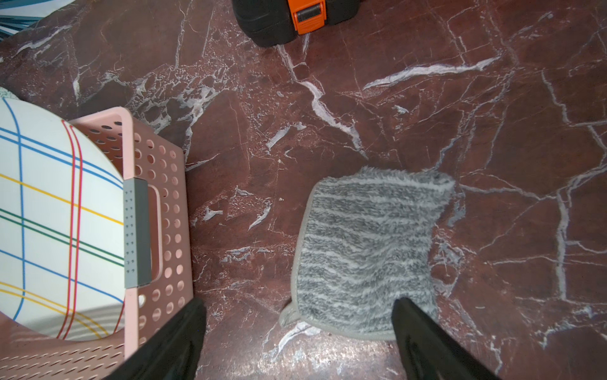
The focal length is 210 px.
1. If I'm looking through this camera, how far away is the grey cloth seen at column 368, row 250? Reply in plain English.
The depth is 16.4 cm.
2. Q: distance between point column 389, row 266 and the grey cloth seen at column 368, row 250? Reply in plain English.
~2.3 cm
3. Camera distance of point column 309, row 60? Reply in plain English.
25.3 cm from the camera.
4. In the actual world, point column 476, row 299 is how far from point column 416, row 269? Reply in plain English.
Roughly 6.7 cm in a straight line.
